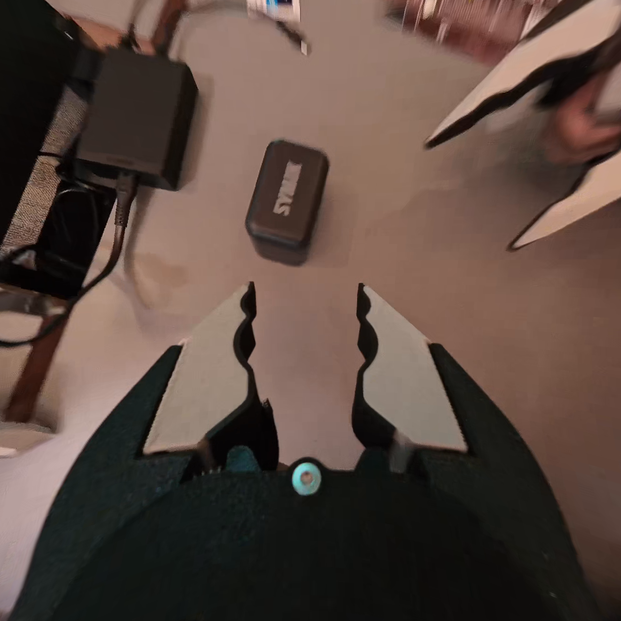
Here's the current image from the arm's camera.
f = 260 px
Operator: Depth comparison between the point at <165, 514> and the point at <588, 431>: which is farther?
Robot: point at <588, 431>
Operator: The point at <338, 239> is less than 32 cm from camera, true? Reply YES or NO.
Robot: YES
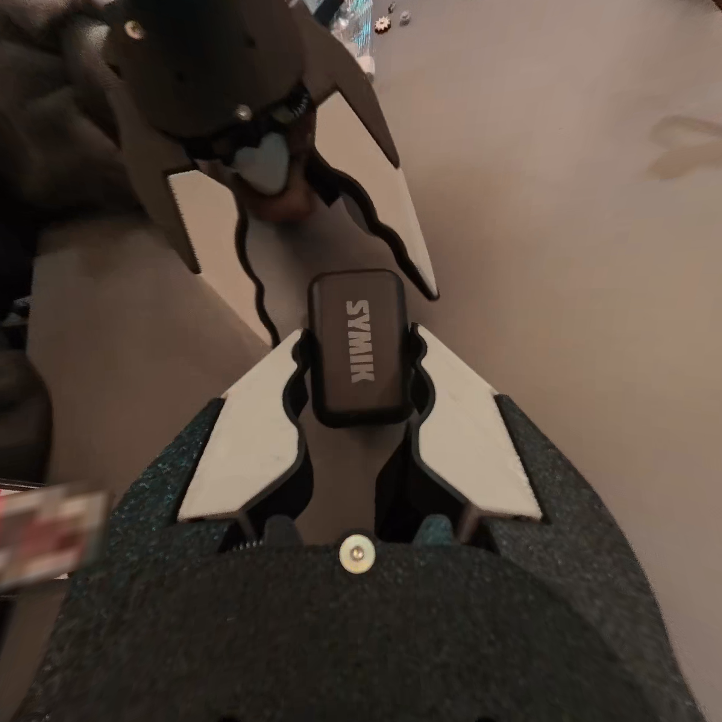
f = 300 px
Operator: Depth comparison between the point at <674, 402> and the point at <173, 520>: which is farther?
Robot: point at <674, 402>
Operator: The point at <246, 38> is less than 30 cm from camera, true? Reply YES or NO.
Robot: YES
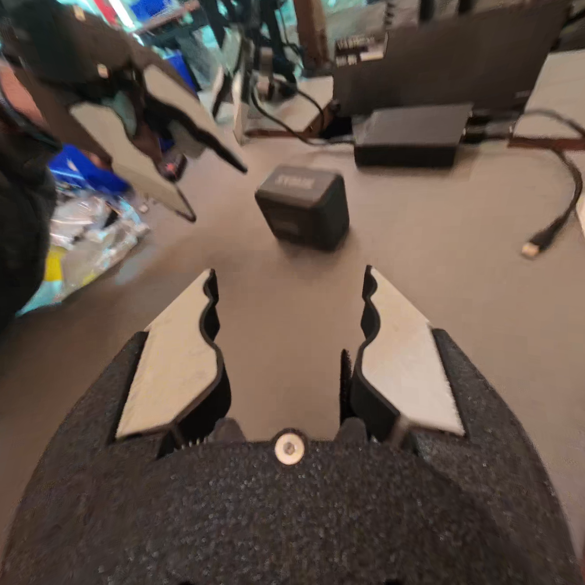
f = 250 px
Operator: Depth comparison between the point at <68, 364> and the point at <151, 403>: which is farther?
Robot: point at <68, 364>
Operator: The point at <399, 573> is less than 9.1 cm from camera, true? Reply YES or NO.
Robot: YES
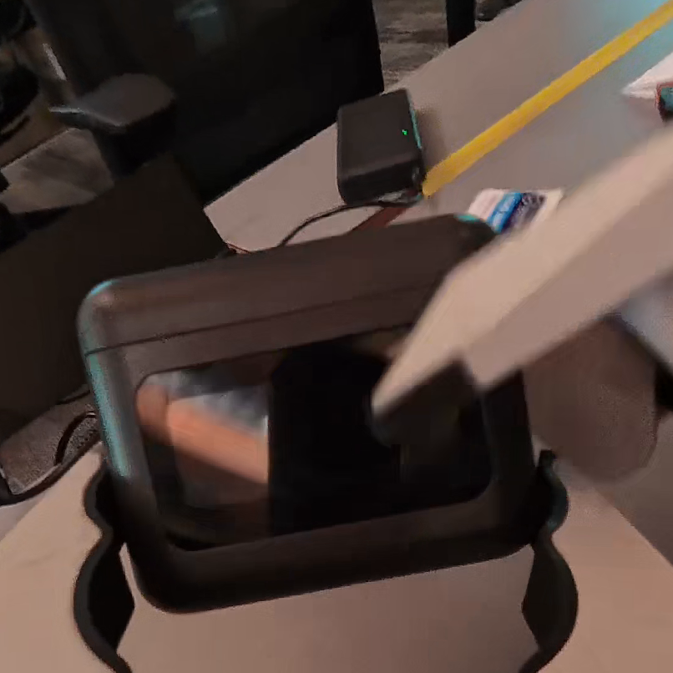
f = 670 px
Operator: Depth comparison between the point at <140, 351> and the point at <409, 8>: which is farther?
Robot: point at <409, 8>
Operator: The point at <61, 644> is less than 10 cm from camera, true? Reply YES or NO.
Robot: YES
